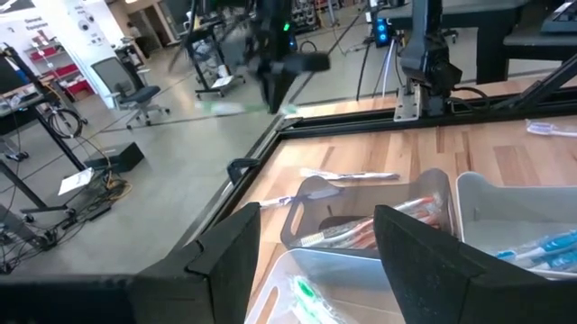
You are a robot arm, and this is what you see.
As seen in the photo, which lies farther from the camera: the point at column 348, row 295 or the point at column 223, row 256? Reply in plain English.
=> Of the point at column 348, row 295 and the point at column 223, row 256, the more remote from the camera is the point at column 348, row 295.
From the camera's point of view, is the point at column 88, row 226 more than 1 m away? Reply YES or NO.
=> YES
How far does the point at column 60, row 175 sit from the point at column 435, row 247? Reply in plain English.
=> The Euclidean distance from the point at column 435, row 247 to the point at column 60, row 175 measures 4.201 m.
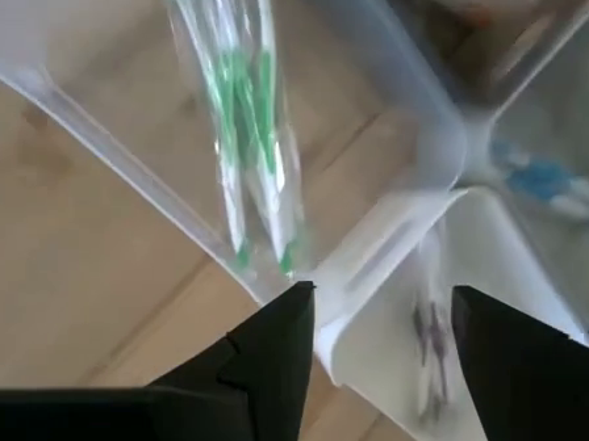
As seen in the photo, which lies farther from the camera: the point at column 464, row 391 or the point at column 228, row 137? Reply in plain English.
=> Of the point at column 464, row 391 and the point at column 228, row 137, the more remote from the camera is the point at column 464, row 391.
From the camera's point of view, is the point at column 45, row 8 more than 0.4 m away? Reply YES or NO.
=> NO
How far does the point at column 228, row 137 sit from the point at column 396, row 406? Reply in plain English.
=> The Euclidean distance from the point at column 396, row 406 to the point at column 228, row 137 measures 0.236 m.
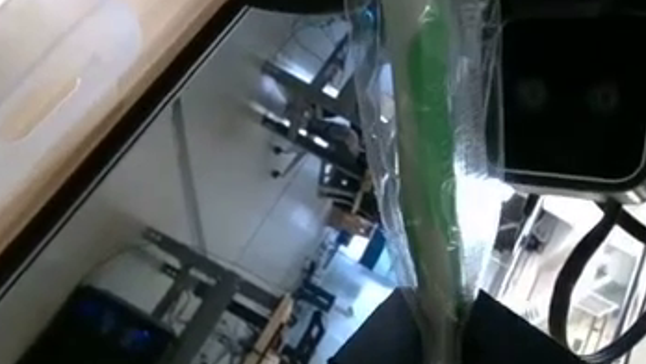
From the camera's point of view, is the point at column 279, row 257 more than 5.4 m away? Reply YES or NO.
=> NO
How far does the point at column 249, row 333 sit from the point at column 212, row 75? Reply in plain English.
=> The Euclidean distance from the point at column 212, row 75 to the point at column 249, row 333 measures 1.360 m.
